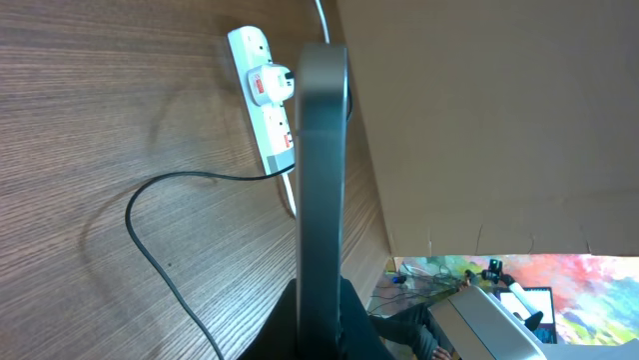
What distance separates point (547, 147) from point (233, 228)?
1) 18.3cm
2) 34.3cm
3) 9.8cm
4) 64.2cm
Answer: 4
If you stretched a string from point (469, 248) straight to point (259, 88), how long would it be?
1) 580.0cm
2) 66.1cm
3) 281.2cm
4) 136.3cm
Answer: 2
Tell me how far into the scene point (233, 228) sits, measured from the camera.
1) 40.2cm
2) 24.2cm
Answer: 1
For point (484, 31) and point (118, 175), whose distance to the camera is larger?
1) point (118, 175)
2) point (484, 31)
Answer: 2
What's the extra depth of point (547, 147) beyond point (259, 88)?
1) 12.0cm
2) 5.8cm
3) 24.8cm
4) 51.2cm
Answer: 3
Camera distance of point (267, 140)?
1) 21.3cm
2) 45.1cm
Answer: 2
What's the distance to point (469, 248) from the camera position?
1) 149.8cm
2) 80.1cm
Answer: 2
